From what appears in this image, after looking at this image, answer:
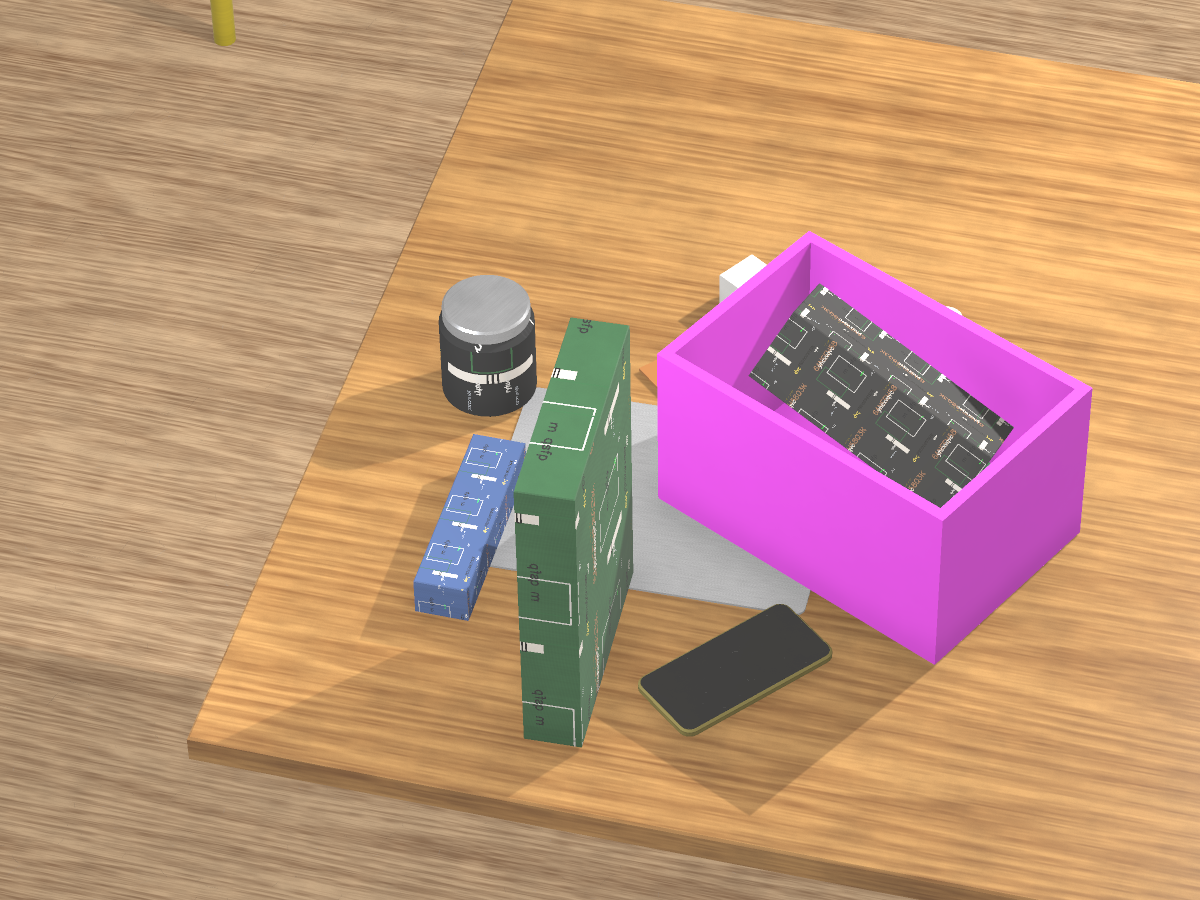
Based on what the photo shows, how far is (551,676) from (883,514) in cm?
30.1

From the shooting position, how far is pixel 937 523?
11.639 ft

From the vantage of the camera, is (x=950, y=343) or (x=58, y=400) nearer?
(x=950, y=343)

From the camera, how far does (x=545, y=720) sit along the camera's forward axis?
3.587 metres

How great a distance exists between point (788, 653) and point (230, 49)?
84.72 inches

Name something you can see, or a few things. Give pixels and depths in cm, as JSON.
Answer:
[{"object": "phone", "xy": [734, 670], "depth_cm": 364.9}]

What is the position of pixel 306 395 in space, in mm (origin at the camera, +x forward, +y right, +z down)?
(5158, -341, -63)

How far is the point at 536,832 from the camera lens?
4.681 m

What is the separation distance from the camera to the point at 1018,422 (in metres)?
3.722

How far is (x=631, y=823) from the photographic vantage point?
354.8cm

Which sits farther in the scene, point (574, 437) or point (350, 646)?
point (350, 646)

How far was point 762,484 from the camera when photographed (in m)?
3.685

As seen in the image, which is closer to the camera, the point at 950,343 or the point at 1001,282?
the point at 950,343

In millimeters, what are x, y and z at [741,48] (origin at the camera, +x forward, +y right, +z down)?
(4232, 135, -383)

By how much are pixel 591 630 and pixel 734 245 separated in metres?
0.587

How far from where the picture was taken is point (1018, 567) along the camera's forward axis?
145.69 inches

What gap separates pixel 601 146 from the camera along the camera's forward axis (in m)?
4.134

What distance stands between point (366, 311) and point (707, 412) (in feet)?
5.332
